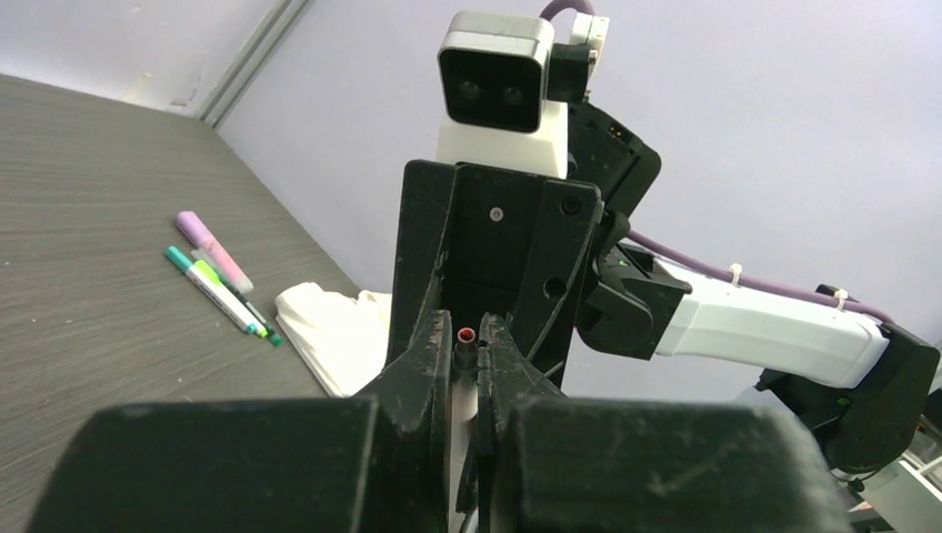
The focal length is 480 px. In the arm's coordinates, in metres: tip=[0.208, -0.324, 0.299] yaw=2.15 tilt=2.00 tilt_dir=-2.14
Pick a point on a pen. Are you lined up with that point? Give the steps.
Pen: at (210, 288)
Where the gripper would land, going straight down: below the picture
Offset right in the picture: about -0.136 m
Offset up in the picture: about 0.334 m
Picture right, in the arm's axes = (cos(yaw), sin(yaw)) = (cos(2.15), sin(2.15)) = (-0.547, 0.837)
Picture up, in the arm's axes = (-sin(yaw), cos(yaw)) = (-0.837, -0.547)
Move = offset right * picture right + offset up * picture up = -0.136 * (-0.547, 0.837) + 0.334 * (-0.837, -0.547) = (-0.205, -0.297) m
New position = tip + move = (0.208, -0.324) + (-0.205, -0.297) = (0.003, -0.621) m
Distance to move = sqrt((-0.205)^2 + (-0.297)^2) = 0.361 m
Lined up (within 0.02 m)? 0.361 >= 0.02, so no
